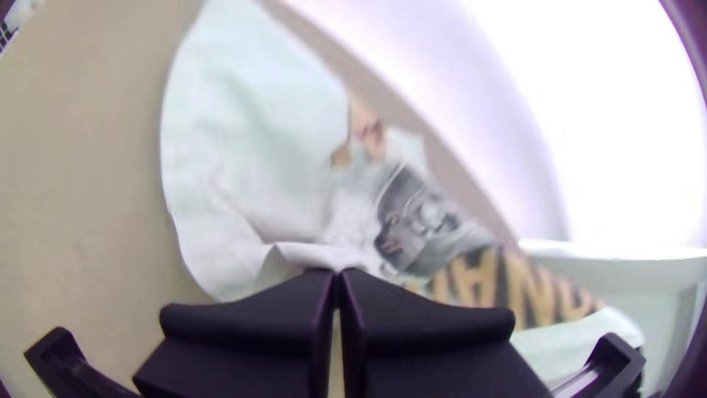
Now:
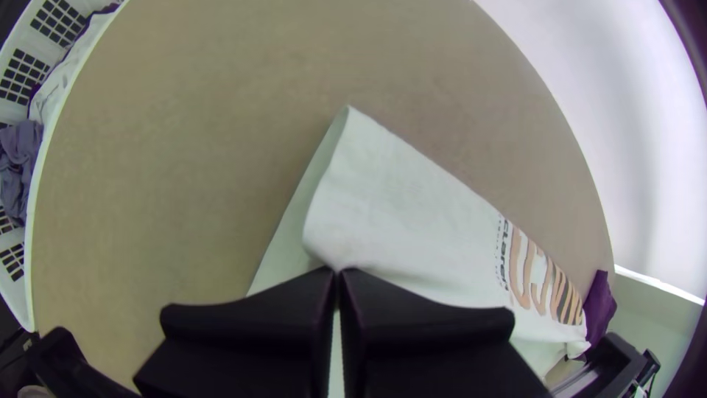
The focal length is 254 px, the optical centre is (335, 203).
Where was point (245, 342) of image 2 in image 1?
on the gripper
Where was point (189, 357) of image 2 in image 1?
on the gripper
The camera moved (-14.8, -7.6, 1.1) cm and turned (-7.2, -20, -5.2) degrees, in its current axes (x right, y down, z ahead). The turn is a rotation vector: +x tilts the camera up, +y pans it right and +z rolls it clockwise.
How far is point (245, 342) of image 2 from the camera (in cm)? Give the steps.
In image 1: it moves with the camera, so can't triangulate
Depth: about 3.8 cm
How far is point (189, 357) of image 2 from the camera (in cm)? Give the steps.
In image 1: it moves with the camera, so can't triangulate
Depth: about 3.5 cm
